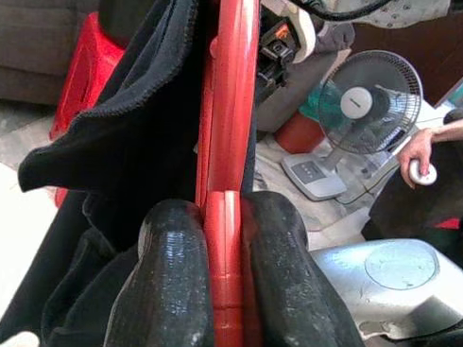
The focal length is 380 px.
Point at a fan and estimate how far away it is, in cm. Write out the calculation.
Position in the image: (358, 108)
Endpoints: (292, 181), (409, 64)
Span in the image = √((409 − 292)² + (181 − 64)²) = 165 px
True span ≈ 59.1 cm
Distance from the camera = focal length × true span / span in the image = 380 × 59.1 / 165 = 136.1 cm
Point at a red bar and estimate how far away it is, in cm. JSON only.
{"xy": [229, 89], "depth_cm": 8.5}
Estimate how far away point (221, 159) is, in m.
0.084
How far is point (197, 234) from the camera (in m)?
0.077
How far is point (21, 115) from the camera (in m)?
1.185
